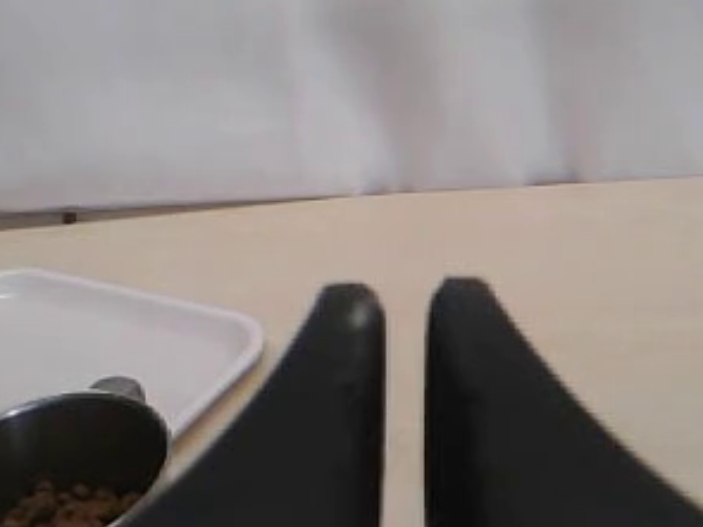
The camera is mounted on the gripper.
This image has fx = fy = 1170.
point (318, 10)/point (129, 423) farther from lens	point (318, 10)
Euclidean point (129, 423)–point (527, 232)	28.7 centimetres
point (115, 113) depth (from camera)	63.3 centimetres
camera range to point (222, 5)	60.3 centimetres
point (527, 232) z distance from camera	63.2 centimetres
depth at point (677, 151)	66.4 centimetres
